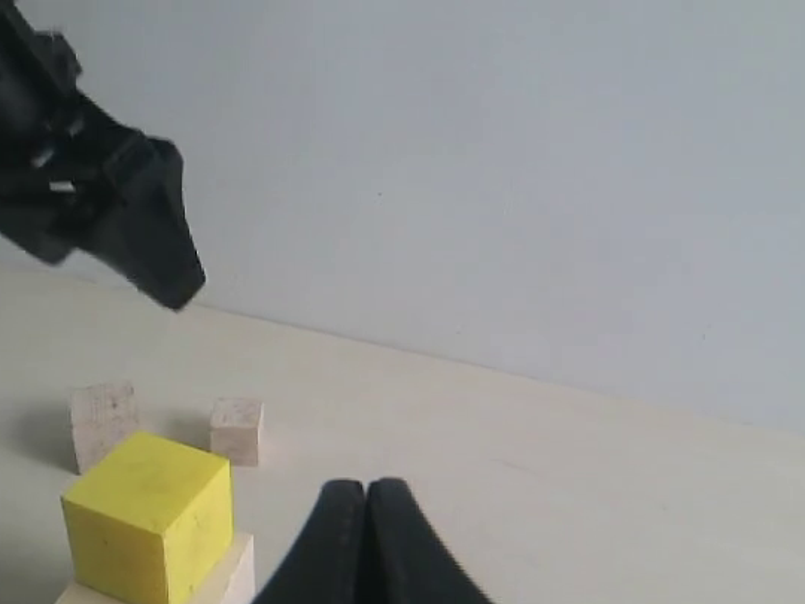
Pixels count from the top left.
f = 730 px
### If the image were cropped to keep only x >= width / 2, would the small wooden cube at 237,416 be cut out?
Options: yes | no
yes

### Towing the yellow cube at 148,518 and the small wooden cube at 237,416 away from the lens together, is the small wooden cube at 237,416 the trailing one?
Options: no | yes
no

